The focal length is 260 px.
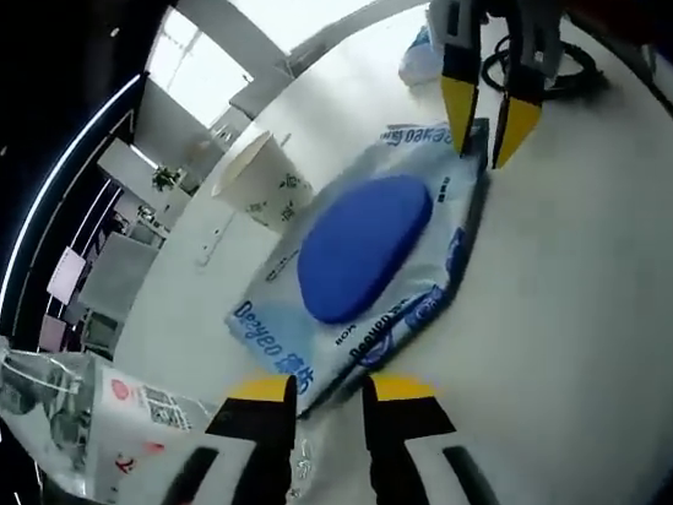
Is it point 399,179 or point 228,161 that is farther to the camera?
point 228,161

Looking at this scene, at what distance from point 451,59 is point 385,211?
106 mm

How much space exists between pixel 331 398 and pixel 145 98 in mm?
5695

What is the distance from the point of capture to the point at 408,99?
261 millimetres

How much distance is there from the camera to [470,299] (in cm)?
11.4

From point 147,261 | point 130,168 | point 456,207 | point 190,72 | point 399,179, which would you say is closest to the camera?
point 456,207

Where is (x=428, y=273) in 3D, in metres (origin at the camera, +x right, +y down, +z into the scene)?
(0.049, 0.011, 0.132)

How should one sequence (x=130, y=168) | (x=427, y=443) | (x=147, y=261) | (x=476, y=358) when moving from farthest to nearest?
(x=130, y=168) > (x=147, y=261) > (x=476, y=358) > (x=427, y=443)

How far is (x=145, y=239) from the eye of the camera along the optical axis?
2.013 metres

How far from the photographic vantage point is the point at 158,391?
0.247 feet

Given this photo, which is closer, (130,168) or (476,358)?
(476,358)

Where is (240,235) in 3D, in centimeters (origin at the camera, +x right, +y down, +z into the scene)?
(-12.6, -2.2, 32.7)

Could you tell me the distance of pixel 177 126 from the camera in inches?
151.74

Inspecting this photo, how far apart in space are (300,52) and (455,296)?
293.2 cm

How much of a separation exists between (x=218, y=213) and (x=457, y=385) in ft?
1.578

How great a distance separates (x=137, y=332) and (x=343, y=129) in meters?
0.652

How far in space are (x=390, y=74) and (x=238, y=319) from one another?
0.421 m

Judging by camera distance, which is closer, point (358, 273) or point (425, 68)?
point (358, 273)

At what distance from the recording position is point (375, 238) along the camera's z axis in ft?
0.505

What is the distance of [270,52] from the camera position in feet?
7.188

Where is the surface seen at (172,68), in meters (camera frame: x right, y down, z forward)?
(-2.585, -2.920, 2.688)

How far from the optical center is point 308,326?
0.505 feet

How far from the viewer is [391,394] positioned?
8.2cm
